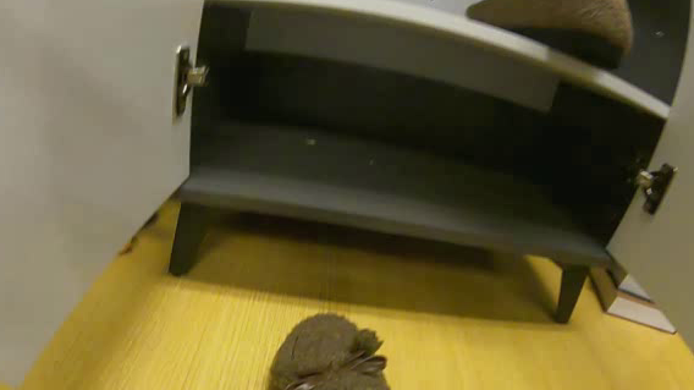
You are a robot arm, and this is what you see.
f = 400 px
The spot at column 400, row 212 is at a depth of 31.2 cm.
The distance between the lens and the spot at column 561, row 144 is 47.6 cm.
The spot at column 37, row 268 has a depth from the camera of 13.2 cm.
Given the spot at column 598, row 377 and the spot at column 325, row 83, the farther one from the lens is the spot at column 325, row 83.
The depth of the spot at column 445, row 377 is 28.1 cm.
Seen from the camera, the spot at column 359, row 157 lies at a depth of 42.7 cm.
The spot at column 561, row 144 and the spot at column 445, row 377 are 38.3 cm apart.
